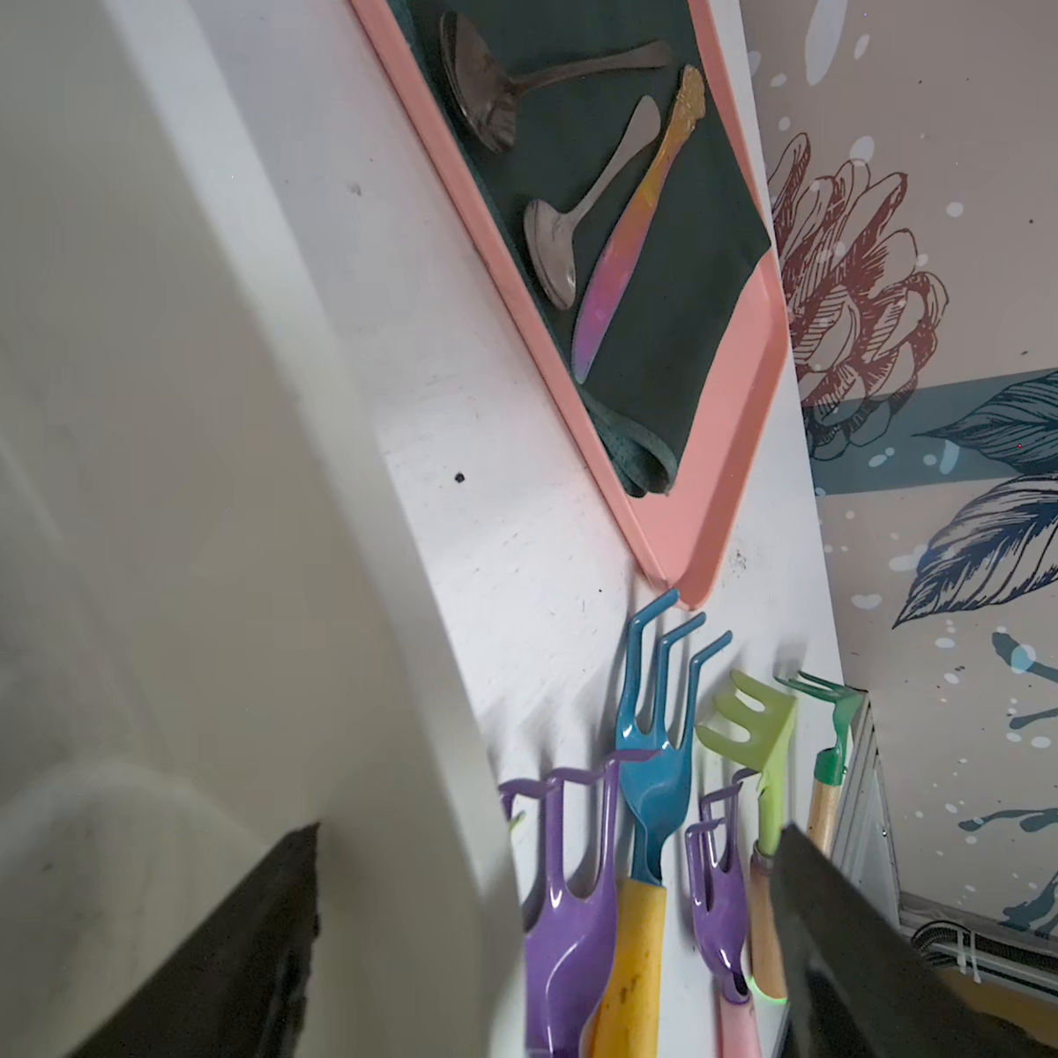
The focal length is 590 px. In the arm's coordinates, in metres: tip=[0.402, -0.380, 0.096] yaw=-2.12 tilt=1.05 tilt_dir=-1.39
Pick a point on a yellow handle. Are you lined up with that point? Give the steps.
Yellow handle: pixel (629, 1016)
Going straight down, the gripper lands at: (293, 776)
Offset right in the image ≈ 0.135 m
Offset up in the image ≈ -0.106 m
Image right, in the arm's axes = (cos(yaw), sin(yaw)) = (cos(-2.12), sin(-2.12)) = (-0.522, -0.853)
Image up, in the arm's axes = (-sin(yaw), cos(yaw)) = (0.853, -0.522)
Move = offset right × image right + offset up × image up = 0.135 × (-0.522, -0.853) + (-0.106) × (0.853, -0.522) = (-0.161, -0.060) m
New position = tip + move = (0.402, -0.380) + (-0.161, -0.060) = (0.241, -0.440) m
Distance to move = √((-0.161)² + (-0.060)²) = 0.172 m
Lined up (within 0.02 m)? 0.172 ≥ 0.02, so no
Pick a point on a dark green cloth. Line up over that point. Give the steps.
Dark green cloth: pixel (706, 244)
Going straight down, the gripper lands at: (293, 776)
Offset right in the image ≈ 0.217 m
Offset up in the image ≈ 0.226 m
Image right, in the arm's axes = (cos(yaw), sin(yaw)) = (cos(-2.12), sin(-2.12)) = (-0.522, -0.853)
Image up, in the arm's axes = (-sin(yaw), cos(yaw)) = (0.853, -0.522)
Move = offset right × image right + offset up × image up = 0.217 × (-0.522, -0.853) + 0.226 × (0.853, -0.522) = (0.080, -0.303) m
New position = tip + move = (0.402, -0.380) + (0.080, -0.303) = (0.482, -0.683) m
Distance to move = √(0.080² + (-0.303)²) = 0.313 m
Lined up to begin with (within 0.02 m)? 0.313 ≥ 0.02, so no
